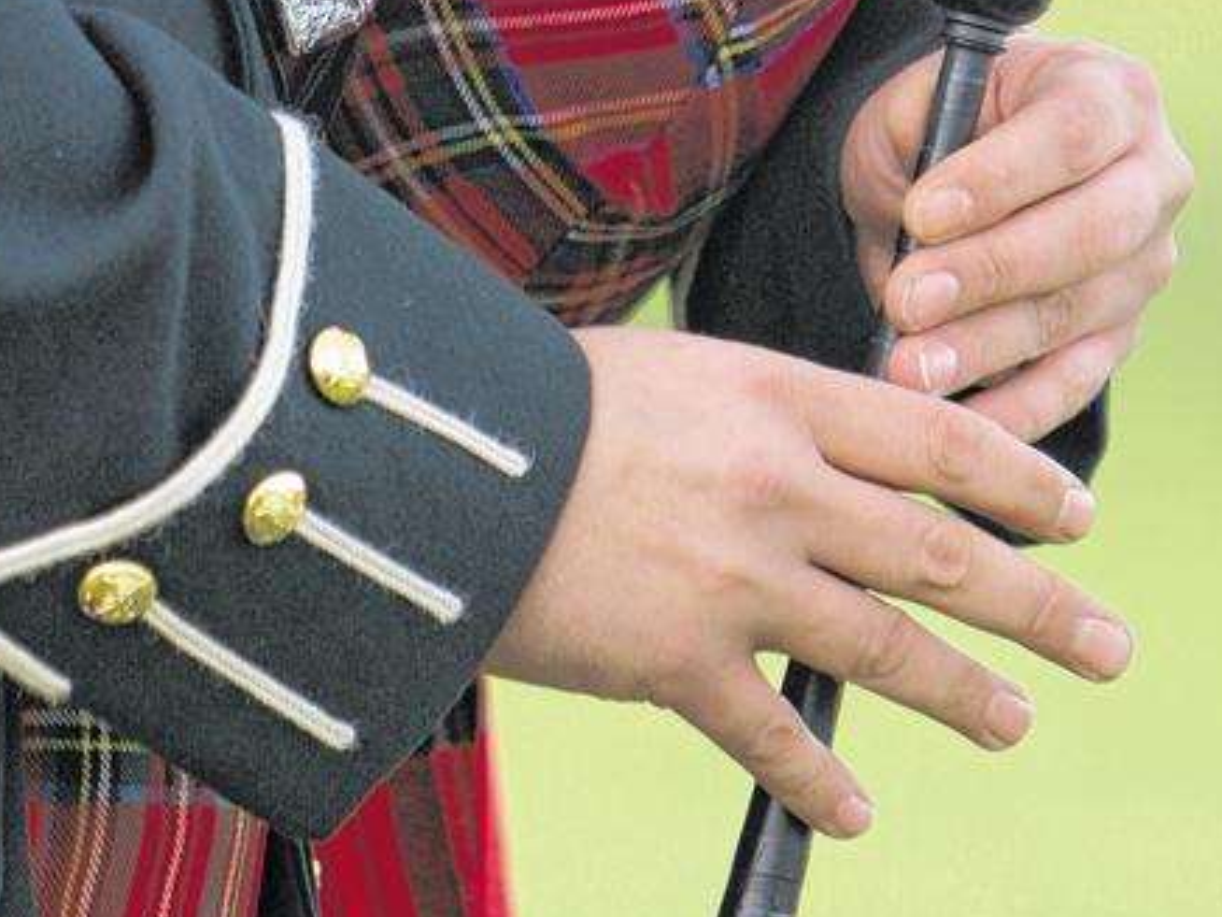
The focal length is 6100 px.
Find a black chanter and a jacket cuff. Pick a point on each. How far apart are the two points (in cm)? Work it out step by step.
Black chanter: at (774, 845), depth: about 148.6 cm
Jacket cuff: at (309, 522), depth: about 136.0 cm
Gap in the image plane: about 14.3 cm
Depth gap = 148.6 - 136.0 = 12.6 cm
Straight-line distance = sqrt(gap in the image plane^2 + depth gap^2) = sqrt(14.3^2 + 12.6^2) = 19.1 cm
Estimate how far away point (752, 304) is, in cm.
168.0
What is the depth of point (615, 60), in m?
1.569
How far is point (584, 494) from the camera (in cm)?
139.5
